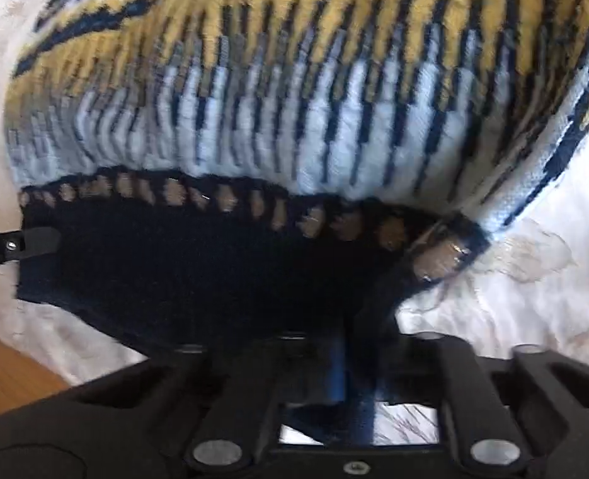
[request] Which is farther away in this picture, the spot at pixel x=108, y=187 or the spot at pixel x=240, y=151?
[reply] the spot at pixel x=108, y=187
[request] Estimate the distance that separates the spot at pixel x=235, y=469 and the spot at pixel x=152, y=138.
[reply] 15.7 centimeters
[request] does the spot at pixel x=335, y=389 sit closer to the lens than the spot at pixel x=291, y=87 does
[reply] yes
[request] Is the spot at pixel x=152, y=138 in excess of 10 centimeters from the lens?
[reply] yes
[request] Compute the depth of the spot at pixel x=235, y=469 in camera coordinates.
[reply] 5.7 centimeters
[request] Give the depth of the spot at pixel x=569, y=50 relative to the camera.
[reply] 9.6 centimeters
